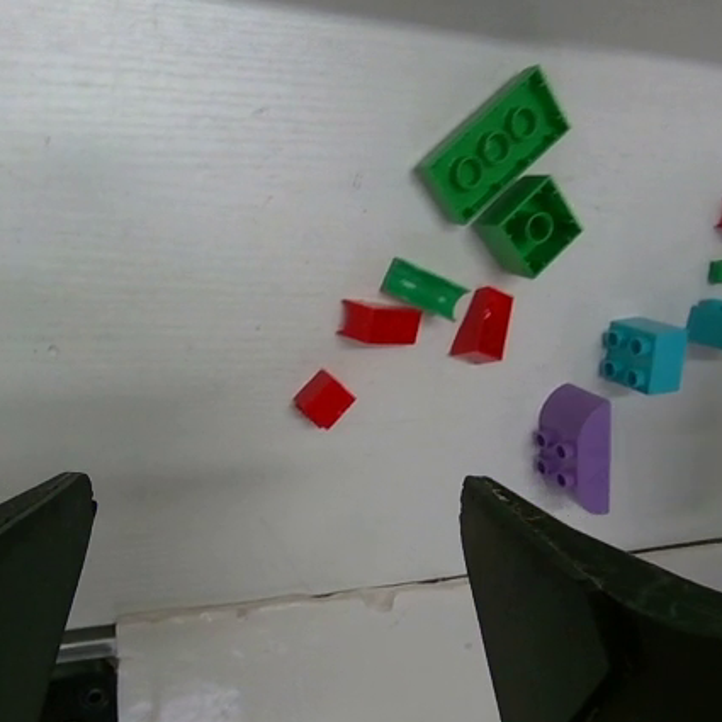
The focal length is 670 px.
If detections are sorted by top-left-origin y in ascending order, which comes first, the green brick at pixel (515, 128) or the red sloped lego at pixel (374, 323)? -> The green brick
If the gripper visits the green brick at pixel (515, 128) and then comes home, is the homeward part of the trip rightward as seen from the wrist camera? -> No
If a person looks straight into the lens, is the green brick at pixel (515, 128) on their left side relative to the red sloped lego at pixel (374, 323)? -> Yes
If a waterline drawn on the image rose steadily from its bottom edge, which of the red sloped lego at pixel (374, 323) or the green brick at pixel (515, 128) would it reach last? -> The green brick
